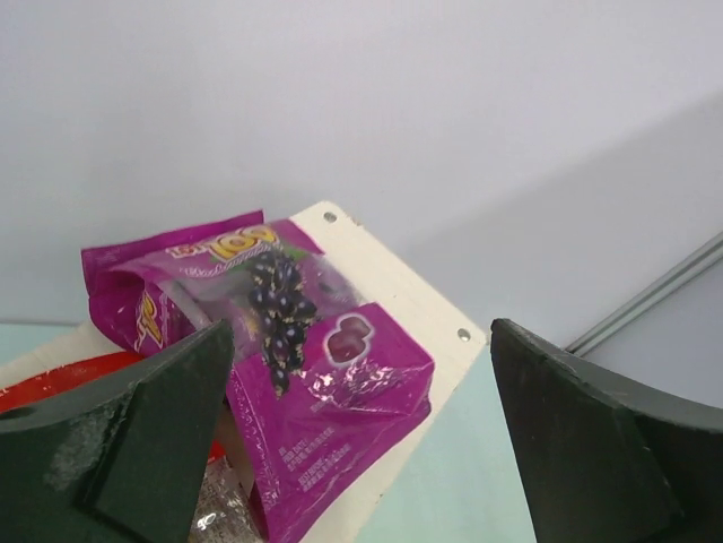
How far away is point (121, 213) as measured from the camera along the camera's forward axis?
451 mm

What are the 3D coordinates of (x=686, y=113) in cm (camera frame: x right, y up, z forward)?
(37.6, 18.9, 51.2)

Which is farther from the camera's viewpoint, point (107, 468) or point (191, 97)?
point (191, 97)

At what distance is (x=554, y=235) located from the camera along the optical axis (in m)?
0.65

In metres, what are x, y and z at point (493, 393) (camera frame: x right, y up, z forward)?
(0.236, -0.217, 0.813)

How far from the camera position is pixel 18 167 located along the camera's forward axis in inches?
15.38

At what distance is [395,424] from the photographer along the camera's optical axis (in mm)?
239

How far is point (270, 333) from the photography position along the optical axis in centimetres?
22.8

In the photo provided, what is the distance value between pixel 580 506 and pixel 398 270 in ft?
0.99

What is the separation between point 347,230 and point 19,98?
0.920 ft

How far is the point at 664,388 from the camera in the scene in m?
0.83

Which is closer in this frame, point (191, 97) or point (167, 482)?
point (167, 482)

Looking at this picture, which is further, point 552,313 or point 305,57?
point 552,313

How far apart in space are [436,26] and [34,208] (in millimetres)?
415

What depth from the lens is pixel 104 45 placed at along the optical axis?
1.081 ft

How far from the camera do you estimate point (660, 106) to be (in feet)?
1.62

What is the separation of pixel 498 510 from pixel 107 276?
66.3 cm

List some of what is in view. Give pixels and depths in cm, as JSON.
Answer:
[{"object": "purple bag", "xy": [306, 372], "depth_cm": 23.1}, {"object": "pale board", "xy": [397, 294], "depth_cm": 36.4}]
